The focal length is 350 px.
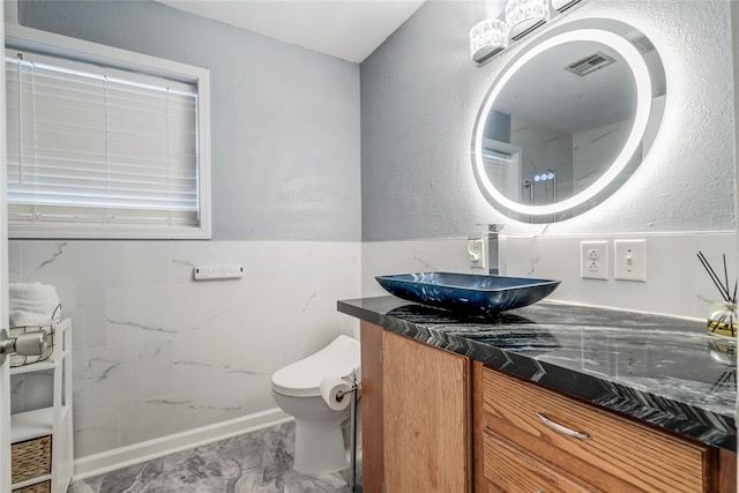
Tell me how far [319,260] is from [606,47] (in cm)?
173

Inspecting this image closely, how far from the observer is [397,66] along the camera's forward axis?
6.68ft

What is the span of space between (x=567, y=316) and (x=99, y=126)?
7.15 ft

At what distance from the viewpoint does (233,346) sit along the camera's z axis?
197 cm

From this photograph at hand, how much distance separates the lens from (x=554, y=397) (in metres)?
0.63

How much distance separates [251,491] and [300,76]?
2.25 metres

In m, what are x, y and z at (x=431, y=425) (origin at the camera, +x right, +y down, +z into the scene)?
(0.16, 0.48, 0.92)

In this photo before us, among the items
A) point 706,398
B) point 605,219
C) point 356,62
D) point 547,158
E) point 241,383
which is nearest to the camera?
point 706,398

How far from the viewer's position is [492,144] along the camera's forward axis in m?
1.49

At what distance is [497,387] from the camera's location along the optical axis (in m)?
0.74

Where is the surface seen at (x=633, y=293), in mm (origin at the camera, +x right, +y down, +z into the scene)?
(778, 140, 1021)

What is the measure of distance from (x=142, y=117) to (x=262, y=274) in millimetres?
1035

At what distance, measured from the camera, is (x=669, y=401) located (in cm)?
46

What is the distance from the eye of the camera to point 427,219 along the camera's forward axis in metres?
1.81

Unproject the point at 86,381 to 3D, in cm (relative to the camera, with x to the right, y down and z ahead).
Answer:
(-134, 64, 164)

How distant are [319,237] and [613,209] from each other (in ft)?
5.25

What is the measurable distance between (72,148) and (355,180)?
151cm

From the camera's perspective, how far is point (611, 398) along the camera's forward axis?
1.72ft

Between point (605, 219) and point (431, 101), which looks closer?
point (605, 219)

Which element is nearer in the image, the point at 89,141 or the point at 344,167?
the point at 89,141

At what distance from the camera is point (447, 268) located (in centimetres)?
167

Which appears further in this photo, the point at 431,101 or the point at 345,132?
the point at 345,132

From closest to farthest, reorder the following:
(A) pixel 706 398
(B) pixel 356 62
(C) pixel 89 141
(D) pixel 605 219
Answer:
(A) pixel 706 398, (D) pixel 605 219, (C) pixel 89 141, (B) pixel 356 62
